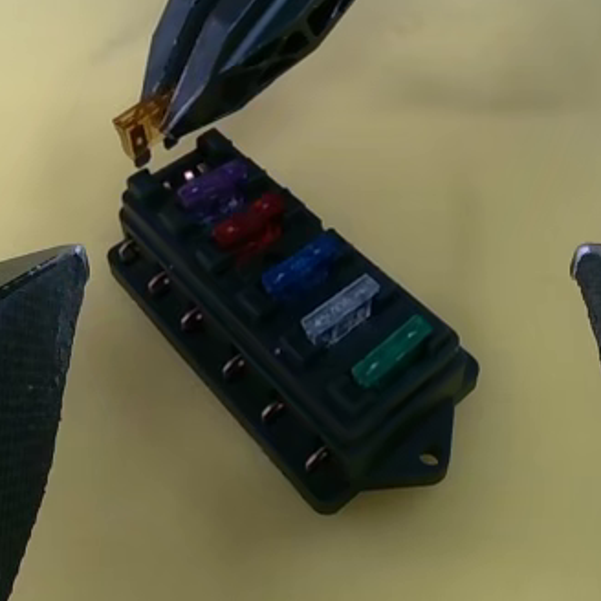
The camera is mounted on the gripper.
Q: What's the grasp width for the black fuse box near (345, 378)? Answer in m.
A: The real-world width of the black fuse box near (345, 378) is close to 0.048 metres.
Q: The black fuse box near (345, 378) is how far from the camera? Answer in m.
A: The z-distance from the camera to the black fuse box near (345, 378) is 0.152 metres.
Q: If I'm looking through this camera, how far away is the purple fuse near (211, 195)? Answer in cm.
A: The camera is separated from the purple fuse near (211, 195) by 18.5 centimetres.
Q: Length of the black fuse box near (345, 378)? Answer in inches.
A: Judging from the image, the black fuse box near (345, 378) is about 4.0 inches long.
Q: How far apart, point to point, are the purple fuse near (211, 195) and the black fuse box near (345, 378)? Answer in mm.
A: Going straight from the purple fuse near (211, 195) to the black fuse box near (345, 378) covers 59 millimetres.
